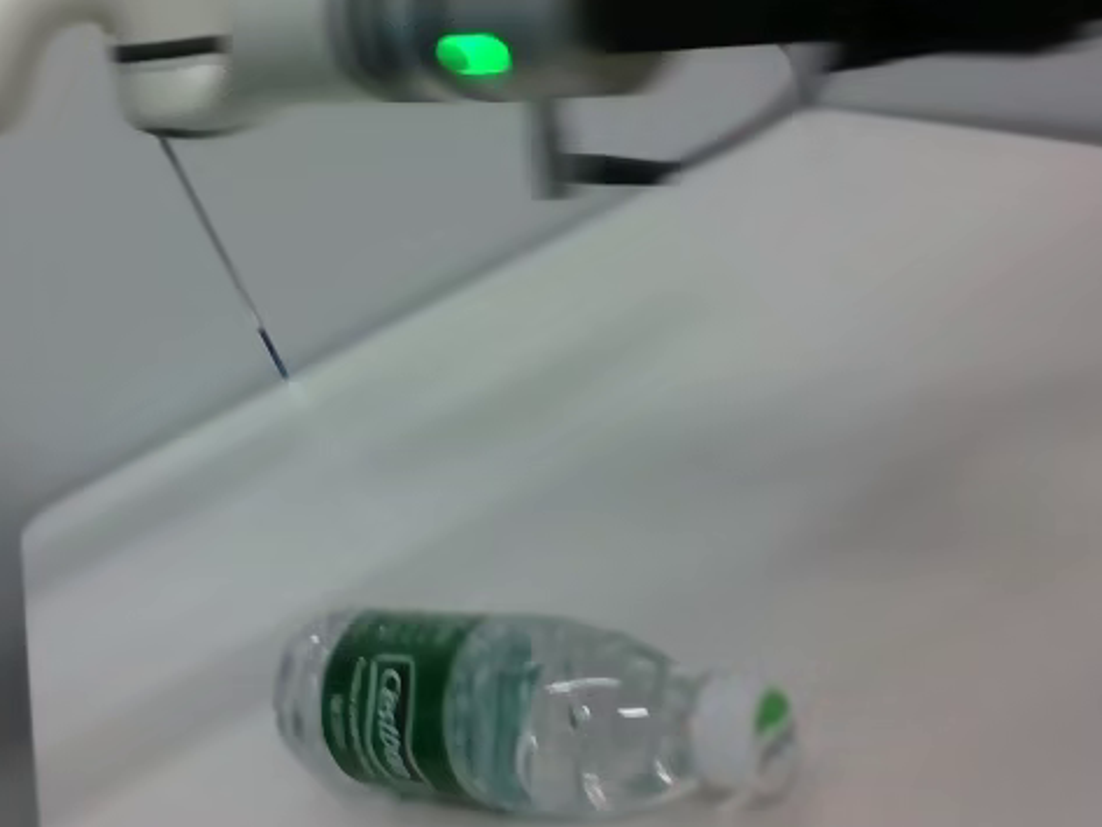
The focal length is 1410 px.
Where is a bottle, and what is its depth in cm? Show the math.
Pixel: (537, 732)
Opposite edges: (527, 817), (543, 617)
Size in the image = √((543 - 527)² + (817 - 617)²) = 201 px
Actual size ≈ 6.1 cm
Distance from the camera = focal length · actual size / size in the image = 1410 · 6.1 / 201 = 42.8 cm
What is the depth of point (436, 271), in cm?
92.5
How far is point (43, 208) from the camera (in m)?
0.830
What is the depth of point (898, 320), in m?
0.647
